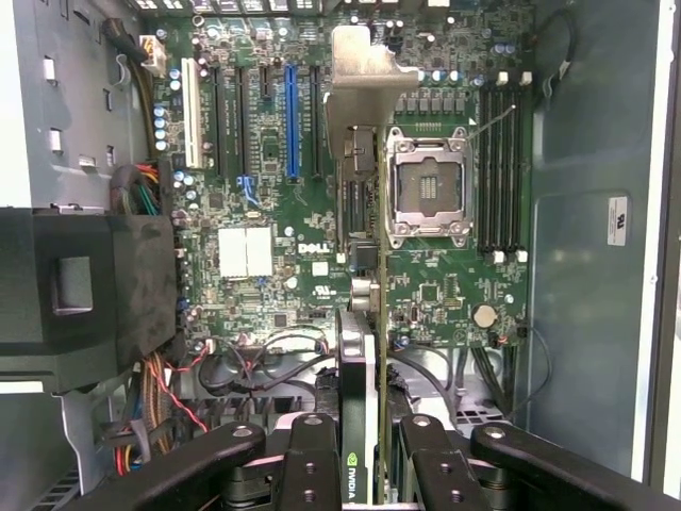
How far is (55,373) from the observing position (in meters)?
0.228

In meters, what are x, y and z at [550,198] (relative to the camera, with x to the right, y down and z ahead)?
(0.171, -0.050, 0.338)

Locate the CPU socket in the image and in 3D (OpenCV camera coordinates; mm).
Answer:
[430, 186], at (78, -63, 360)

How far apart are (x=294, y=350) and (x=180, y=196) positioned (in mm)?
166

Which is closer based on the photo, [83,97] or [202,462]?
[202,462]

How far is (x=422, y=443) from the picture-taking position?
0.095 meters

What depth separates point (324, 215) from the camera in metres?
0.362

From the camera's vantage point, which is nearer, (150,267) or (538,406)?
(150,267)

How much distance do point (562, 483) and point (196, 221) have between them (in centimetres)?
33.2

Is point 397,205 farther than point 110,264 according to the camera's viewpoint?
Yes

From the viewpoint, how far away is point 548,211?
1.122 ft

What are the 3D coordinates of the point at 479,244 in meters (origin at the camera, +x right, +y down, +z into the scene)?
(0.122, -0.014, 0.366)

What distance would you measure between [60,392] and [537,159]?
38.4 centimetres

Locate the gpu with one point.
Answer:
(361, 352)

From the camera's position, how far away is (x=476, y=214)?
1.198 ft

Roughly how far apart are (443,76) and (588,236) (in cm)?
17.6

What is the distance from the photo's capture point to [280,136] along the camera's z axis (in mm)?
354

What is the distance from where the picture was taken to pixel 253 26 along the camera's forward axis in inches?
13.54

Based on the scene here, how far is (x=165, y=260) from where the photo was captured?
12.59 inches
